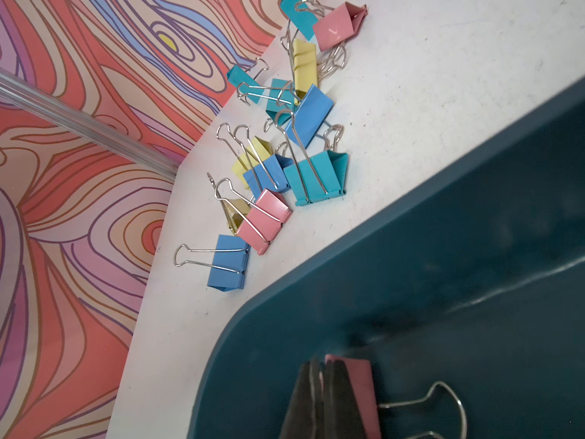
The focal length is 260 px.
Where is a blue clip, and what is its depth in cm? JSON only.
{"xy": [316, 104], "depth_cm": 24.6}
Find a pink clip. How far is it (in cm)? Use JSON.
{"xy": [339, 24], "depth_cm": 26.3}
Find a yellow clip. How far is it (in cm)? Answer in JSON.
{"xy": [303, 58], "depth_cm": 27.4}
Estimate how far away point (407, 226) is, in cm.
7.8
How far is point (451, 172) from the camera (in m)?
0.07
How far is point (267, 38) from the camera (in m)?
0.50
